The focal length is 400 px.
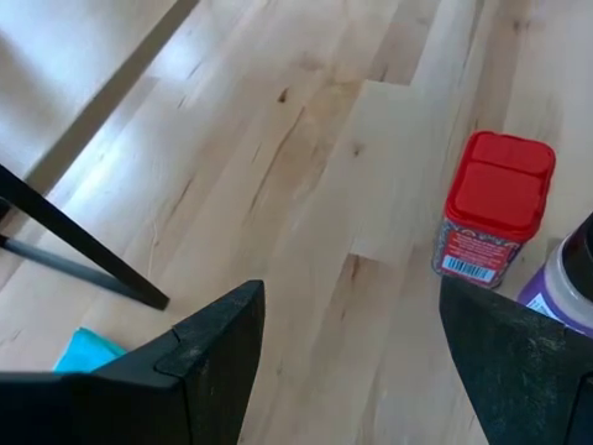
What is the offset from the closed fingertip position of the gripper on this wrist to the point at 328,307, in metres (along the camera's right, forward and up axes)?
(0.008, 0.169, -0.039)

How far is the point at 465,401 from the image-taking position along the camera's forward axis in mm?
232

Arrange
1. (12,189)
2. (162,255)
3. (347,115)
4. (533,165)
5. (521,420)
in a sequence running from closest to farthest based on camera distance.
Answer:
(521,420) → (12,189) → (533,165) → (162,255) → (347,115)

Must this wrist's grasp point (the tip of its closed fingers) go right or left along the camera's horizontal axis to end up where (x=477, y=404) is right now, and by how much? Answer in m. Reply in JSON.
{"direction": "right", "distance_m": 0.025}

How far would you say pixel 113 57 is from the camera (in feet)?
0.729

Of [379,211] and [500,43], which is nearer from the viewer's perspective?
[379,211]

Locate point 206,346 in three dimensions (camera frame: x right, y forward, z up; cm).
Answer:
(-1.5, 6.9, -2.1)

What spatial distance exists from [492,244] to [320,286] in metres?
0.121

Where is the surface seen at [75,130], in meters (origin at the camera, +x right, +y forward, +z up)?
(-0.109, 0.201, 0.045)

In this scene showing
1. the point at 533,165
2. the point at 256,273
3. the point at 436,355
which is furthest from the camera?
the point at 256,273

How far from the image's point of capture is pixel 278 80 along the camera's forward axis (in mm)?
406

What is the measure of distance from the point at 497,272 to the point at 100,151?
36.9 cm

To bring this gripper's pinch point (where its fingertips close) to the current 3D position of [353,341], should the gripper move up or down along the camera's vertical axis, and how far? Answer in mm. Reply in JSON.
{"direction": "down", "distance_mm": 58}

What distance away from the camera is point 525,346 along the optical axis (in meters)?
0.066

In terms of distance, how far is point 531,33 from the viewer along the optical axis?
0.376m

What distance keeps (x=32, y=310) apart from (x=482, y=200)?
13.25 inches

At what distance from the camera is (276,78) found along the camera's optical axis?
40.9 centimetres

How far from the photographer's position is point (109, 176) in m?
0.382

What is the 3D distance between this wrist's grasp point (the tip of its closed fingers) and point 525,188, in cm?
14.7

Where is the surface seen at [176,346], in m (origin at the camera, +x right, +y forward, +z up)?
(-0.021, 0.069, -0.021)

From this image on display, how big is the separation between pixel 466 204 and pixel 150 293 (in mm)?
214

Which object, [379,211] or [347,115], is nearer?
[379,211]

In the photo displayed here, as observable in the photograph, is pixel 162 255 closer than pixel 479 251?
No

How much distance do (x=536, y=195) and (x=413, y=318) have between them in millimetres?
109

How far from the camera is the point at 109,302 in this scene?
31.2 cm

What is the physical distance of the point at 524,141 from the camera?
0.719ft
